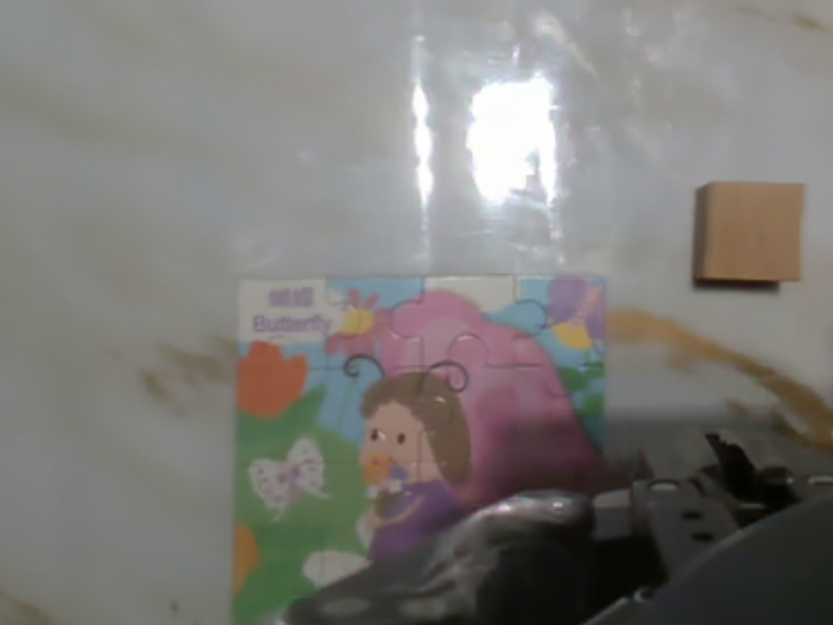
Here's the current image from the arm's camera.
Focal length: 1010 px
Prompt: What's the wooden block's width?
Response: Best guess: 31 millimetres.

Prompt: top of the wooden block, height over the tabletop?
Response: Its top is 30 millimetres up.

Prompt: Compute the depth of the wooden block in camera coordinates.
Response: I'd estimate 307 millimetres.

